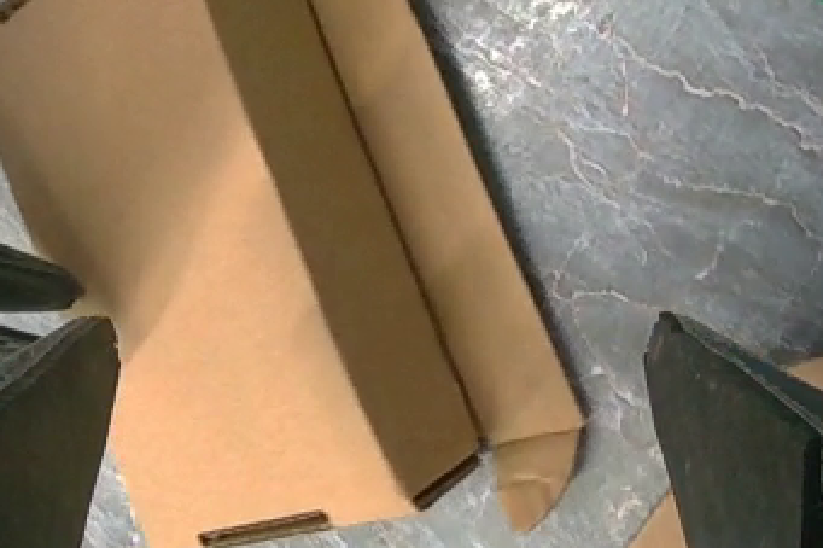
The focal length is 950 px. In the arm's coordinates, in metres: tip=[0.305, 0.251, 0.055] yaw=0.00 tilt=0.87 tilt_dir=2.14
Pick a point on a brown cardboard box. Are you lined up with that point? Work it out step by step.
Brown cardboard box: at (232, 148)
Going straight down, the gripper lands at: (491, 283)
Gap right in the image ≈ -0.043 m
Gap up in the image ≈ 0.027 m
Image right, in the arm's axes = (cos(yaw), sin(yaw)) = (cos(0.00), sin(0.00)) = (1.000, 0.000)
Image up, in the arm's axes = (-sin(yaw), cos(yaw)) = (0.000, 1.000)
Move = gap right × image right + gap up × image up = -0.043 × (1.000, 0.000) + 0.027 × (0.000, 1.000) = (-0.043, 0.027) m
Goal = tip + move = (0.305, 0.251) + (-0.043, 0.027) = (0.262, 0.278) m
Length of the move = √((-0.043)² + 0.027²) = 0.051 m
Lined up (within 0.02 m)? 0.051 ≥ 0.02, so no
